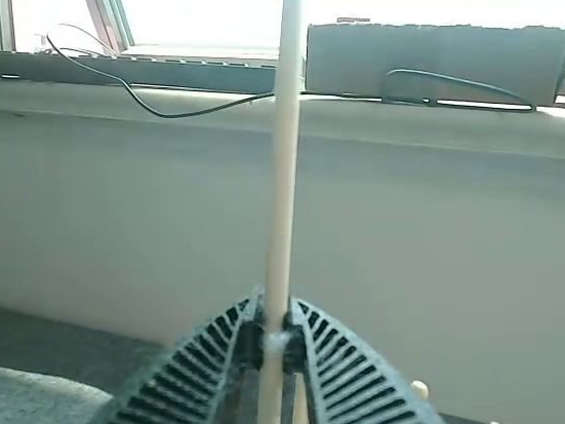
camera range to the pale wall at <475, 230> - 0.359m
depth at the spot at <342, 349> - 0.103m
distance camera to the spot at <296, 343> - 0.113m
the spot at <493, 333> distance from lens - 0.377m
